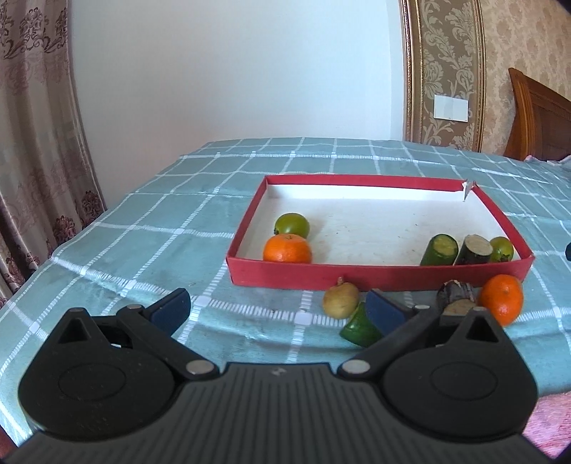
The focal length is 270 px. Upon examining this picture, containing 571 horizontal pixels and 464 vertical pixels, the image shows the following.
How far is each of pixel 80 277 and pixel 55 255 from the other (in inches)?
4.10

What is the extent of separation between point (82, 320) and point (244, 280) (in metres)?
0.168

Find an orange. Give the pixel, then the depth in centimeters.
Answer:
[501,299], 15.2 centimeters

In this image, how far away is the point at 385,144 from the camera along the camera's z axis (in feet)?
2.057

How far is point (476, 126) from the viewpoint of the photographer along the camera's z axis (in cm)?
80.5

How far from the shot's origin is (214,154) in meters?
0.618

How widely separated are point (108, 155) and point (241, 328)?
3.329 ft

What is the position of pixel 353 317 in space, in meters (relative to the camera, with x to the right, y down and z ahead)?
(0.051, 0.062, 0.170)

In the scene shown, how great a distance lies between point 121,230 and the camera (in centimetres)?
35.1

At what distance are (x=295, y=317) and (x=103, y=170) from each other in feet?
3.490

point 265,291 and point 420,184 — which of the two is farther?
point 420,184

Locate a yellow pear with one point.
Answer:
(341, 299)

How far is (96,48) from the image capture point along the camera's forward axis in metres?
0.659

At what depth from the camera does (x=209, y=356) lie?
6.95 inches

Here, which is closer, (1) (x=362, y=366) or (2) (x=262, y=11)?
(1) (x=362, y=366)

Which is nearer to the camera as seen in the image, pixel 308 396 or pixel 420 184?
pixel 308 396

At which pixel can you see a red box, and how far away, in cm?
(321,277), 21.5 cm

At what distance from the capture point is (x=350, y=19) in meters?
0.694

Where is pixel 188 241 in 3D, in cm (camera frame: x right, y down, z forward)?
(-11.0, 1.8, 31.3)

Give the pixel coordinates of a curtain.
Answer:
(32,143)

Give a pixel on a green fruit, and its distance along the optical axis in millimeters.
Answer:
(292,225), 271 millimeters

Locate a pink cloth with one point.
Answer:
[550, 421]

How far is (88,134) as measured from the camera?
0.827m
